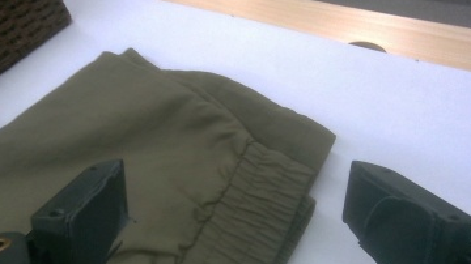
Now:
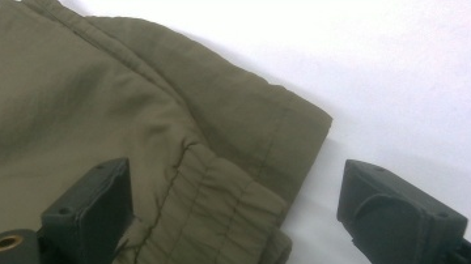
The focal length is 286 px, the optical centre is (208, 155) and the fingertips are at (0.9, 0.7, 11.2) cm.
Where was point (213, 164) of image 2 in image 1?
[268, 152]
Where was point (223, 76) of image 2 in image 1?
[268, 107]
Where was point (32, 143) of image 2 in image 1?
[123, 145]
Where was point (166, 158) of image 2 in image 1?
[233, 151]
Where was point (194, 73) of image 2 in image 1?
[249, 105]
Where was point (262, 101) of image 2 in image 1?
[293, 122]
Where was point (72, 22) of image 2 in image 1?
[159, 71]
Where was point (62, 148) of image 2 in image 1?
[146, 149]
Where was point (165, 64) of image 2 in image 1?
[226, 100]
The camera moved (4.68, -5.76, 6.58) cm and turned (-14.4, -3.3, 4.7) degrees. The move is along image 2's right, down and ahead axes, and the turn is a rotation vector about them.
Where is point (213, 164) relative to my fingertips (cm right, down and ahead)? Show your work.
In image 1: (268, 152)
Lens distortion: small
With the camera's turn undone = (268, 152) rotated by (14.4, 3.3, -4.7) degrees = (285, 72)
Disparity in y = 72 - 164 = -92 px
Pixels from centre = 72 - 155 = -83 px
Depth = (focal length · move down - pixels from centre · move ahead) / disparity = (286 · (-5.76) - (-83) · 6.58) / (-92) = (-1647.36 - (-546.14)) / (-92) = -1101.22 / (-92) = 12.0 cm
Right of the camera = (x - centre x) · depth / focal length = (213 - 208) · 12.0 / 286 = 0.2 cm
Down from the camera = (y - centre y) · depth / focal length = (164 - 155) · 12.0 / 286 = 0.4 cm
From the fingertips = (right, down, depth) - fingertips = (0.2, 0.4, 12.0) - (0.9, 0.7, 11.2) = (-0.7, -0.3, 0.8) cm
Would closing now pinch that exact spot? maybe
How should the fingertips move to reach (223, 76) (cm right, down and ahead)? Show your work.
In image 1: (268, 107)
Lens distortion: small
With the camera's turn undone = (268, 107) rotated by (14.4, 3.3, -4.7) degrees = (283, 21)
Disparity in x = 283 - 223 = 60 px
Pixels from centre = 283 - 208 = 75 px
Depth = (focal length · move right - pixels from centre · move ahead) / disparity = (286 · 4.68 - 75 · 6.58) / 60 = (1338.48 - 493.5) / 60 = 844.98 / 60 = 14.1 cm
Right of the camera = (x - centre x) · depth / focal length = (223 - 208) · 14.1 / 286 = 0.7 cm
Down from the camera = (y - centre y) · depth / focal length = (76 - 155) · 14.1 / 286 = -3.9 cm
From the fingertips = (right, down, depth) - fingertips = (0.7, -3.9, 14.1) - (0.9, 0.7, 11.2) = (-0.2, -4.6, 2.9) cm
Would closing now pinch that exact spot? no
